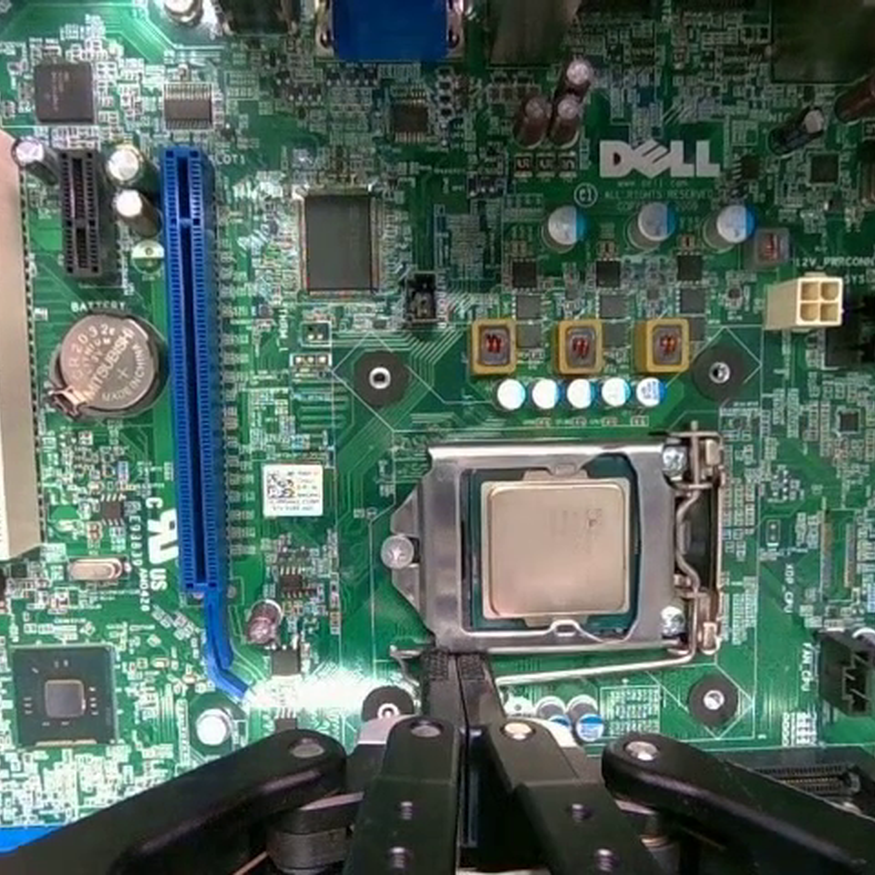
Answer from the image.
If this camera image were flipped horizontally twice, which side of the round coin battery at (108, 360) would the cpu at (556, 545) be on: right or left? Right
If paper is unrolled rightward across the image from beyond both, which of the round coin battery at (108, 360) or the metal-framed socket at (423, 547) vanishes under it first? The round coin battery
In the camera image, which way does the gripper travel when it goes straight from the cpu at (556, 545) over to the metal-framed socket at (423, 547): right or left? Left
